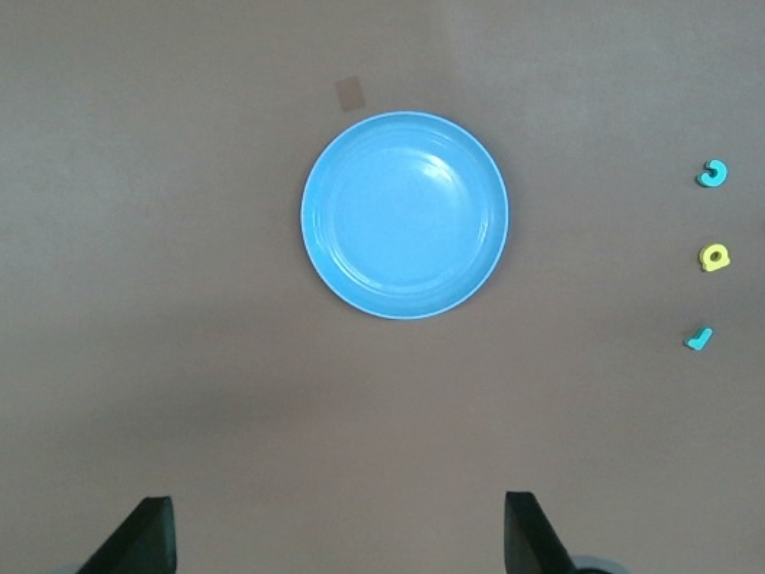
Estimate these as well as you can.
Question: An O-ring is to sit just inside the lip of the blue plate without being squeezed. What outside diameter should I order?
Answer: 18.5 centimeters

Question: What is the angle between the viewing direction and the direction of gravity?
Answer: 10°

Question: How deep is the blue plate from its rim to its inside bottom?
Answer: 1.6 centimeters

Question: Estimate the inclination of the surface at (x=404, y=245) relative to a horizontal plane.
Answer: 1°

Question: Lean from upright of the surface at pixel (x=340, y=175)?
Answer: 69°

